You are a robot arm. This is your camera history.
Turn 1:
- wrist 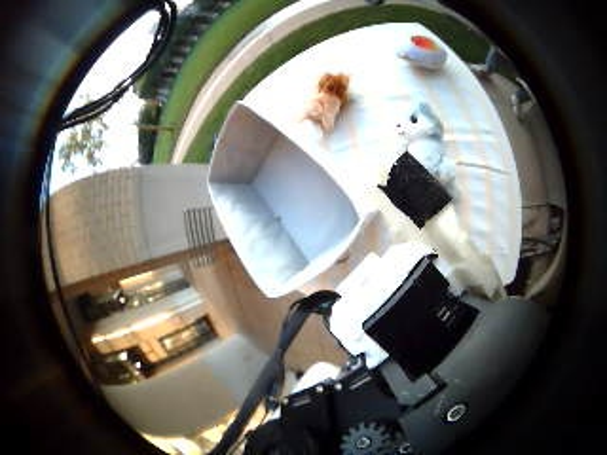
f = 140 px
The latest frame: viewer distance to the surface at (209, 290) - 369.8 cm
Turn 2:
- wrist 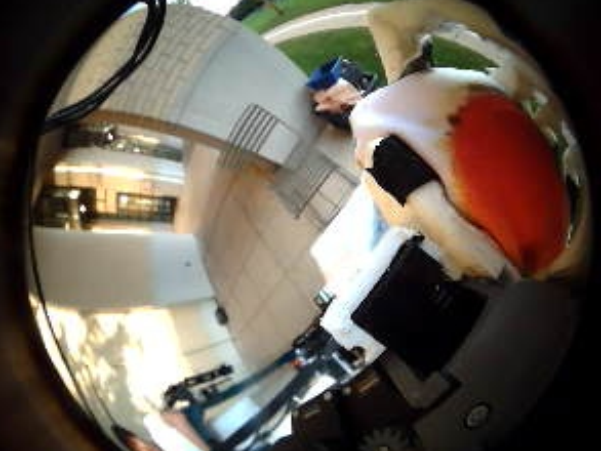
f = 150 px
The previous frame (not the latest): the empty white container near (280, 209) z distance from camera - 39.8 cm
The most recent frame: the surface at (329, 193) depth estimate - 137.2 cm
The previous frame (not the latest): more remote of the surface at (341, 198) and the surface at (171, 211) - the surface at (171, 211)
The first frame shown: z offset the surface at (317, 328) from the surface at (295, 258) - 110.3 cm
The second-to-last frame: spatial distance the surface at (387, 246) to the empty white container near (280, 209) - 28.4 cm
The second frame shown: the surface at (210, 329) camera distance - 235.5 cm
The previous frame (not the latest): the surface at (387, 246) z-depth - 25.5 cm
